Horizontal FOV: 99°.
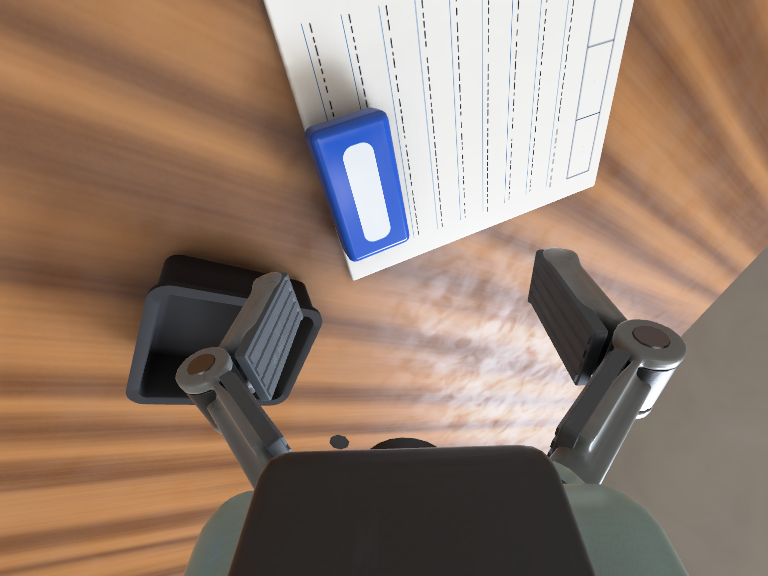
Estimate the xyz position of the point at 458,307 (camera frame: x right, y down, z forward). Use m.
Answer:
(0.074, 0.019, 0.327)

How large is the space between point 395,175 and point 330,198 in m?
0.04

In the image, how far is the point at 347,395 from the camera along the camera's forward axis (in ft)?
1.10

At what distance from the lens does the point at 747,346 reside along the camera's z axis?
1.48m

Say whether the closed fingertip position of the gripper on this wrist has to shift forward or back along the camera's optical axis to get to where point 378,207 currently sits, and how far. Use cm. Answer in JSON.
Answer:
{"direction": "forward", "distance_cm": 7.0}

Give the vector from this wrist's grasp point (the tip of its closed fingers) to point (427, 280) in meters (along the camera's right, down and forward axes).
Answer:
(0.028, -0.005, 0.157)

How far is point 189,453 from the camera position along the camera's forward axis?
11.66 inches

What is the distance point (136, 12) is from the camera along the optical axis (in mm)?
144

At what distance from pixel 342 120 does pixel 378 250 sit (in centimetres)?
8.1

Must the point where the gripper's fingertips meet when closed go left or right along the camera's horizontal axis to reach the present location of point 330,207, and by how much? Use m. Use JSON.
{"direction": "left", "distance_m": 0.044}

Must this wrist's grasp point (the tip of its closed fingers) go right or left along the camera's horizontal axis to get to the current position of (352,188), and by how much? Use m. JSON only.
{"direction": "left", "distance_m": 0.029}

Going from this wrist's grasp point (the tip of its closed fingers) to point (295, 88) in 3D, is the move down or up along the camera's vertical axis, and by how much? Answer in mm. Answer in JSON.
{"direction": "up", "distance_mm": 106}

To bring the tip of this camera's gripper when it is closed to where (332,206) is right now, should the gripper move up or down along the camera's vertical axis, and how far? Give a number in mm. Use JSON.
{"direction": "up", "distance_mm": 47}

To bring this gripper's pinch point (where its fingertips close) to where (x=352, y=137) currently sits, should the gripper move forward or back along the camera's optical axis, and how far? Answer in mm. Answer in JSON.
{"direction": "forward", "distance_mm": 42}

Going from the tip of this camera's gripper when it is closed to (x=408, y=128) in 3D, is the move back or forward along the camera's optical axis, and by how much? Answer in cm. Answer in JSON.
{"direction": "forward", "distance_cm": 7.5}

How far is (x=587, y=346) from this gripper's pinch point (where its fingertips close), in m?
0.07

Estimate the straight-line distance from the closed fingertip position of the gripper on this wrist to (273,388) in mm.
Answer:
65

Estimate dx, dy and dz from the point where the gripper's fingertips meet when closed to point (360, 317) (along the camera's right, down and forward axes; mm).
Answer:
(-31, 27, 150)

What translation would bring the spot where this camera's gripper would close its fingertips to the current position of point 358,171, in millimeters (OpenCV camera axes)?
(-25, -65, 53)

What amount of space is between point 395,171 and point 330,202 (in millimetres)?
43
